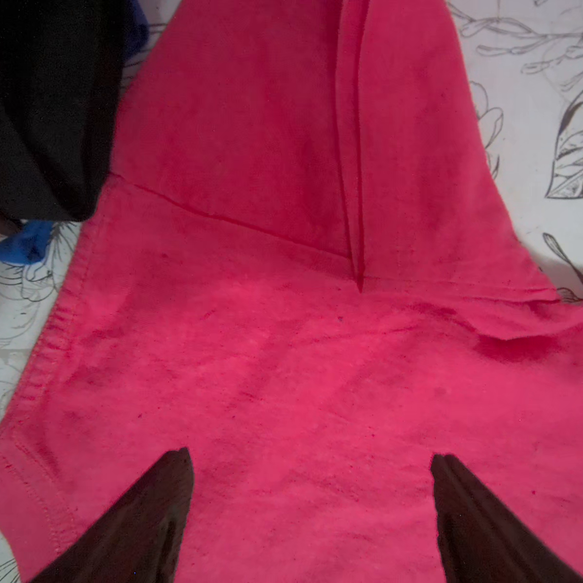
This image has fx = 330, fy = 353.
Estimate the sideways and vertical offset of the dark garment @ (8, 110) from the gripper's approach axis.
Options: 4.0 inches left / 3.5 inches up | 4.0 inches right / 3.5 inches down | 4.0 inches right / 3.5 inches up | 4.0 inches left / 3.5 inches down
4.0 inches left / 3.5 inches up
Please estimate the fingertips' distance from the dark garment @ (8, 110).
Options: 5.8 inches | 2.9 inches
5.8 inches
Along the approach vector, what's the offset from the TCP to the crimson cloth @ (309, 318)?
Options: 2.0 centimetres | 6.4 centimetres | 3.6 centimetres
6.4 centimetres
